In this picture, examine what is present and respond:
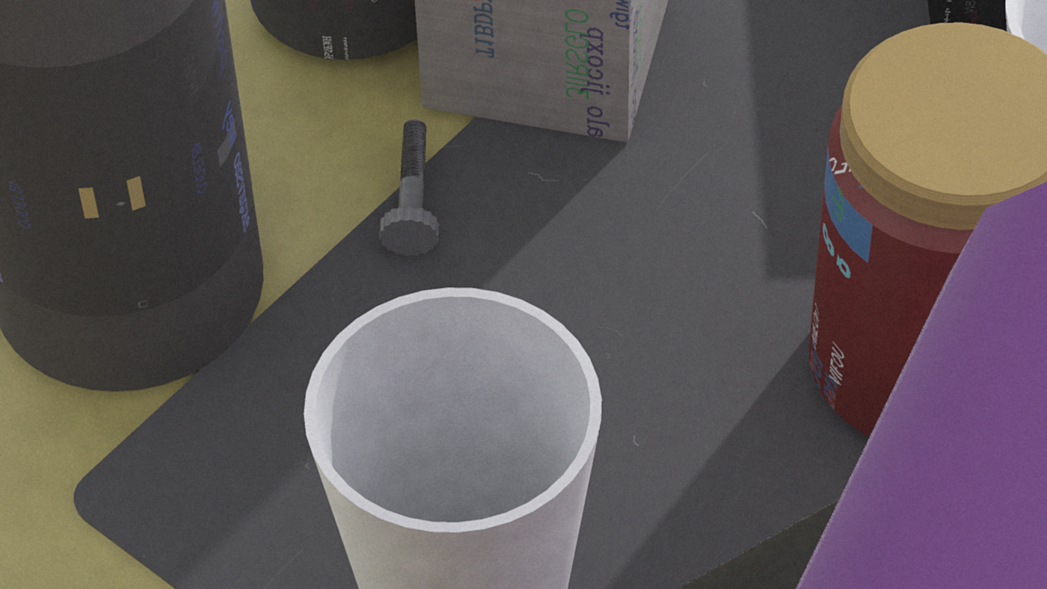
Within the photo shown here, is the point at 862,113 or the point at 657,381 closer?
the point at 862,113

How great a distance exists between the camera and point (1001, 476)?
0.413 metres

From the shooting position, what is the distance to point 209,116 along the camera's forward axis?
878 mm

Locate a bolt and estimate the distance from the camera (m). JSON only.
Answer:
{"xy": [410, 217], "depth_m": 0.966}

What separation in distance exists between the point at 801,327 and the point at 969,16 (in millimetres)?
124

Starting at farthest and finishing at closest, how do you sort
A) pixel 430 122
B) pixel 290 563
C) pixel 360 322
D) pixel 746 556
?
1. pixel 430 122
2. pixel 290 563
3. pixel 360 322
4. pixel 746 556

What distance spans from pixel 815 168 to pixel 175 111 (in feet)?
0.789

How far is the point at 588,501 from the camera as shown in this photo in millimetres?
922

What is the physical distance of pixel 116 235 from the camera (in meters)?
0.888

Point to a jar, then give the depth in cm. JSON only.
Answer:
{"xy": [915, 193], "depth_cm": 83.4}

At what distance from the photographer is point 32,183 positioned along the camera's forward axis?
869mm

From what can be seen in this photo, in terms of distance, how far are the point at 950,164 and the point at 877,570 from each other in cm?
43.8

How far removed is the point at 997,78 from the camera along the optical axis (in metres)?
0.856

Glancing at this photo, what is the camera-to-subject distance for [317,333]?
0.962 meters

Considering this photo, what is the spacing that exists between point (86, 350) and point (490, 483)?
5.45 inches

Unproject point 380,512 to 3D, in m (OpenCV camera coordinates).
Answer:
(-0.038, 0.057, 0.791)

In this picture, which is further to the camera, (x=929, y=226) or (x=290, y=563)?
(x=290, y=563)

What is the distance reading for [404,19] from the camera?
1.020 metres

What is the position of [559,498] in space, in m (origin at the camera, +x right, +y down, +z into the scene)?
(0.010, 0.054, 0.797)
